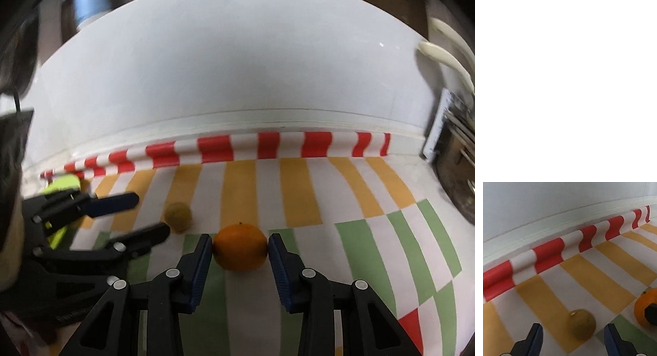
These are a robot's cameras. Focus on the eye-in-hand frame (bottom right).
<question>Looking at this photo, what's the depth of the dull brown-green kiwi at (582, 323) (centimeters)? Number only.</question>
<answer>13.6</answer>
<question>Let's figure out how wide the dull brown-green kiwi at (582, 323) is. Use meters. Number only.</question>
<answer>0.025</answer>
